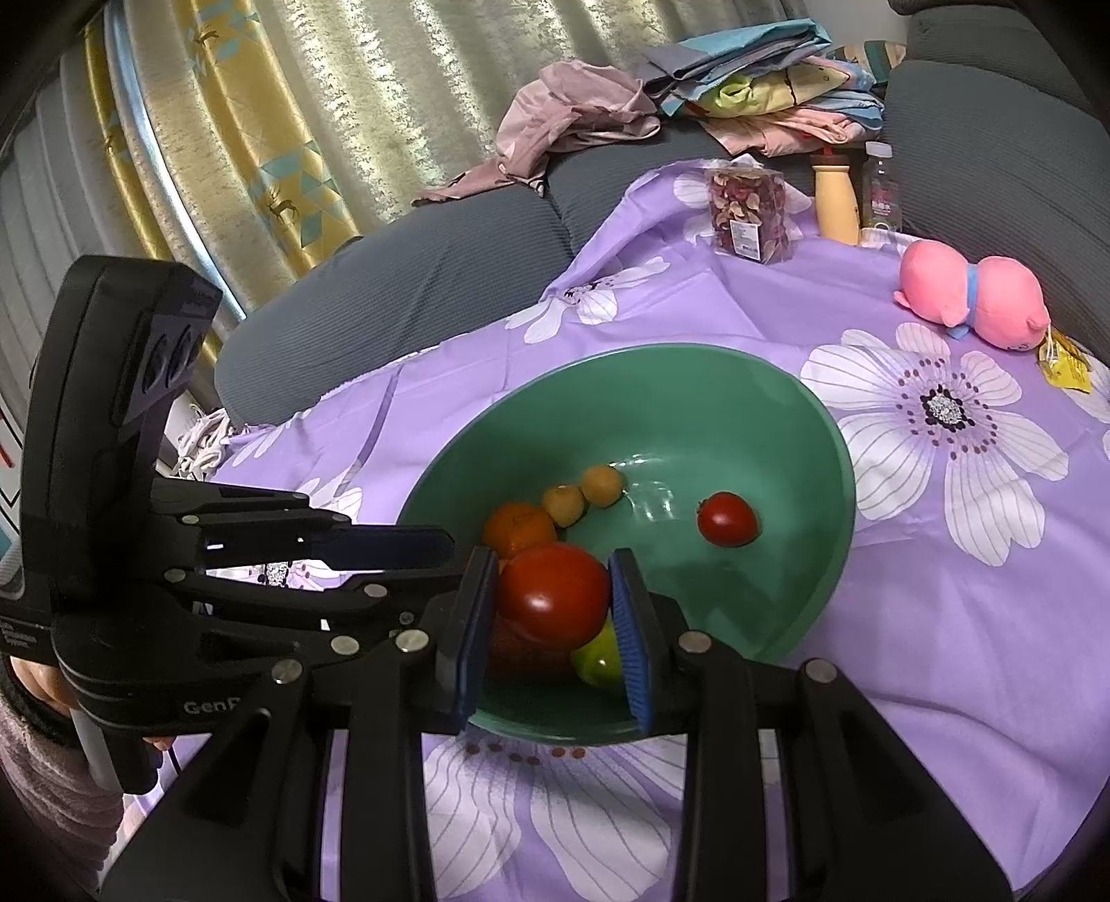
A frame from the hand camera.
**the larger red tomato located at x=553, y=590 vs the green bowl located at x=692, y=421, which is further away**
The green bowl.

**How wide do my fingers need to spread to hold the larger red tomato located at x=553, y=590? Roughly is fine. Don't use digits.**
Three centimetres.

